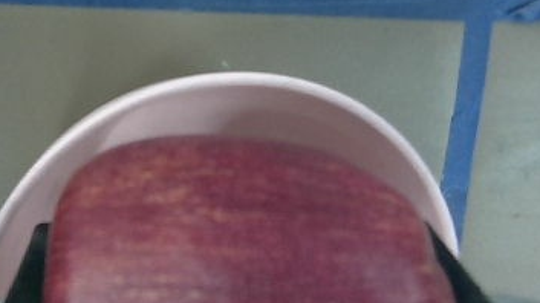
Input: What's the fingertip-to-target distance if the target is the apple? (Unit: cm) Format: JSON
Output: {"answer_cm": 4.8}
